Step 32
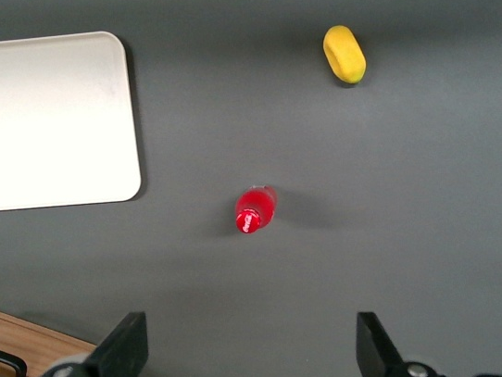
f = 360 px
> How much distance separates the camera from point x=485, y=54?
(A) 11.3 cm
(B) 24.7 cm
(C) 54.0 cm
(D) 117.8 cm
(C)
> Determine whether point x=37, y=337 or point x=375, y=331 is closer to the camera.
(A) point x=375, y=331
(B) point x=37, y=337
(A)
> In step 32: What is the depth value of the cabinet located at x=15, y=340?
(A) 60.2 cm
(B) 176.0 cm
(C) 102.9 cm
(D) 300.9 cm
(A)
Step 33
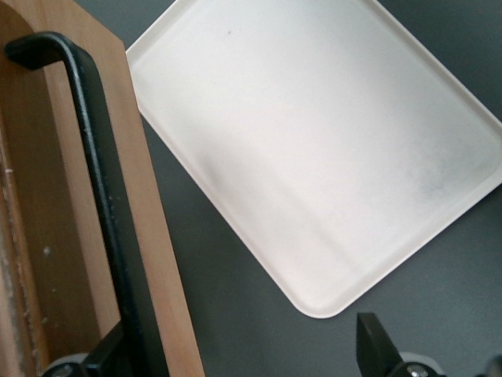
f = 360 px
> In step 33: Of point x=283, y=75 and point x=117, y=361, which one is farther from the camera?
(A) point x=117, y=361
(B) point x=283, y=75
(B)
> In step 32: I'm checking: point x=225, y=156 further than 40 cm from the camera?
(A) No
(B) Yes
(B)
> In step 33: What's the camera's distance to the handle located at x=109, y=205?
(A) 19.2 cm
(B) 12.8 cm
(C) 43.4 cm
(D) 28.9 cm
(B)
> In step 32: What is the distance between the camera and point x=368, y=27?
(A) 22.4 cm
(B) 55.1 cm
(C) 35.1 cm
(B)
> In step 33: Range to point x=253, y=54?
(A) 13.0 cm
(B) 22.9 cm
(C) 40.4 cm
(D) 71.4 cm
(C)
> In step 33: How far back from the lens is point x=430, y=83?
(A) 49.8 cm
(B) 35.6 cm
(B)
